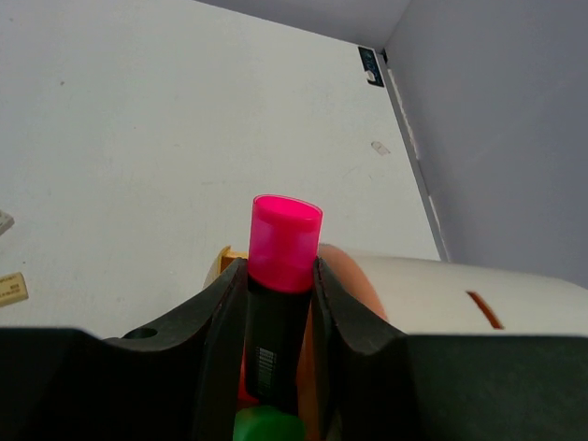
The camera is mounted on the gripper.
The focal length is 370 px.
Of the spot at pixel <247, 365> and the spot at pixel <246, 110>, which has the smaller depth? The spot at pixel <247, 365>.
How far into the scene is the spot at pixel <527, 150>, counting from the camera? 439 millimeters.
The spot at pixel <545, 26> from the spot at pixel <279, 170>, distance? 364 millimeters.
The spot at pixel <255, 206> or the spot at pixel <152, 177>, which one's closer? The spot at pixel <255, 206>.
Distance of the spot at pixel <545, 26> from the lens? 435 millimeters.
